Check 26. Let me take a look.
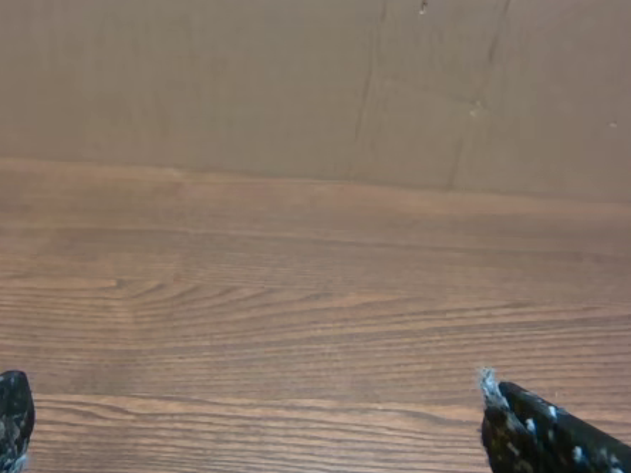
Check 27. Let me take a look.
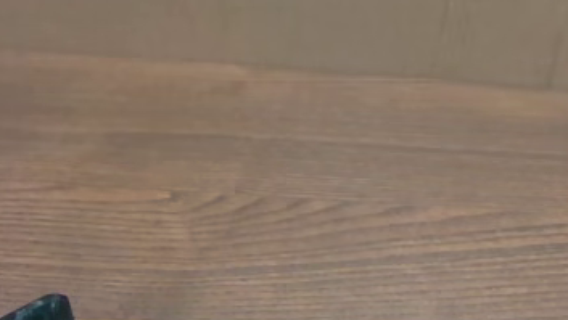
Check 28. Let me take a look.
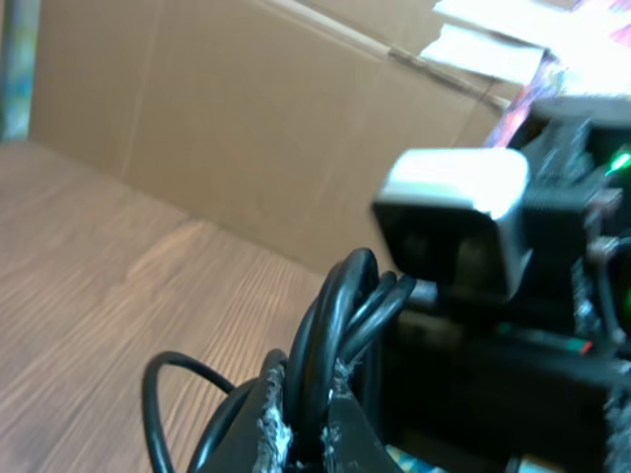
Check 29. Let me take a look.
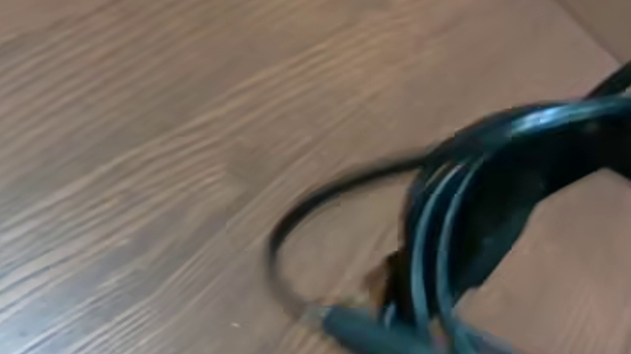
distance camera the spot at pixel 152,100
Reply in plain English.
43.0 centimeters or so.
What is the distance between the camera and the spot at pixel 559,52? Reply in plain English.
Roughly 72.3 centimeters.
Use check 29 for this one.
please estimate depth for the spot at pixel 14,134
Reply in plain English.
Its depth is about 36.5 centimeters.
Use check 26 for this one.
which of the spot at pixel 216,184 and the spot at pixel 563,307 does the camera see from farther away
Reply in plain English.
The spot at pixel 216,184 is deeper.
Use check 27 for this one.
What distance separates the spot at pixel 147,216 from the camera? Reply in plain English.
The spot at pixel 147,216 sits about 38.3 centimeters away.
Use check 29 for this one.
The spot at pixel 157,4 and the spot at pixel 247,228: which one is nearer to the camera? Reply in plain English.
Looks like the spot at pixel 247,228.
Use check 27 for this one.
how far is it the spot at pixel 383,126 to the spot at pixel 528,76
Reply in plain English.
It's about 23.3 centimeters.
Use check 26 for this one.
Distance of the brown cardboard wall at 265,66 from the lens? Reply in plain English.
About 55.5 centimeters from the camera.
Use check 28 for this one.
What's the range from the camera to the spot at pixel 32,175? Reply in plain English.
Estimated at 76.8 centimeters.
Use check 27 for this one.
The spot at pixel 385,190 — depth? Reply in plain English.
41.8 centimeters from the camera.
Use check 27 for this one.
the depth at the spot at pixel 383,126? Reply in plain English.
Maybe 50.8 centimeters.
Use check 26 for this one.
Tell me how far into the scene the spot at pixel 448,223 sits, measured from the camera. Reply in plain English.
The spot at pixel 448,223 sits about 56.7 centimeters away.
